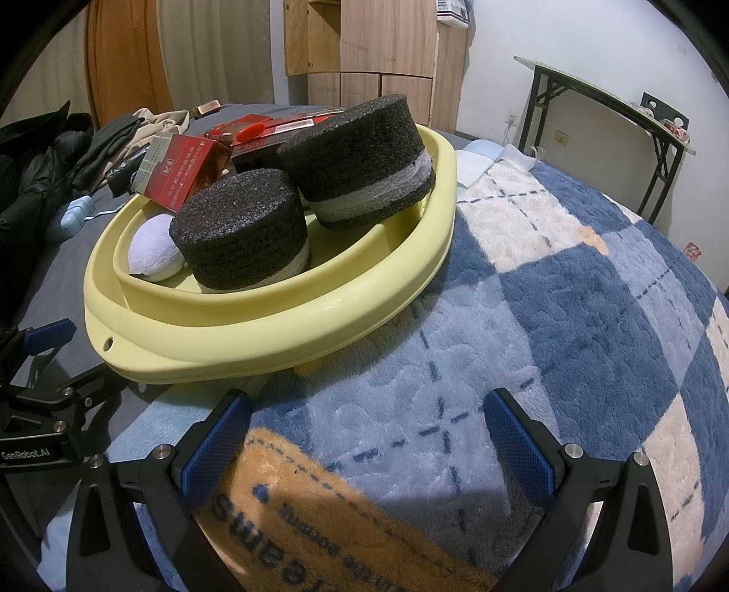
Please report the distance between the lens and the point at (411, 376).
approximately 12.1 cm
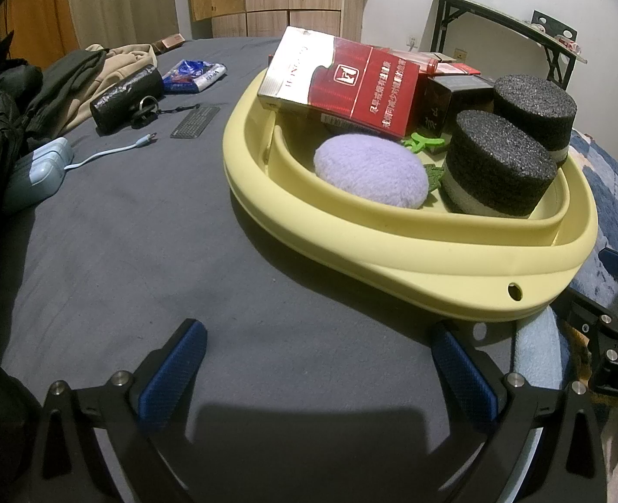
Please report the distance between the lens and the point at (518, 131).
approximately 11.2 cm
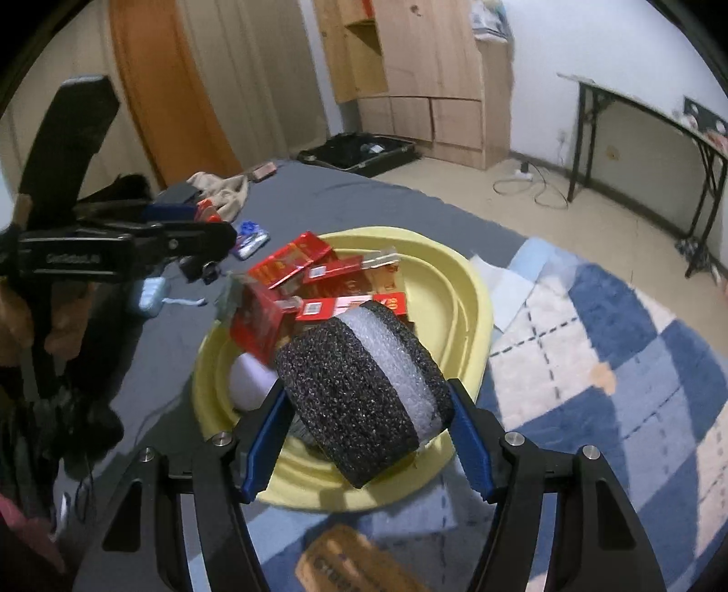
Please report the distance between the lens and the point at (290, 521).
approximately 17.9 cm
